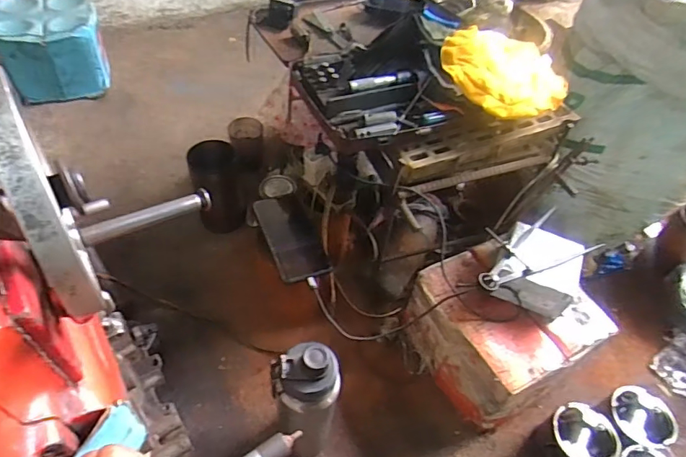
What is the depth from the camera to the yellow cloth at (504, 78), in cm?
67.7
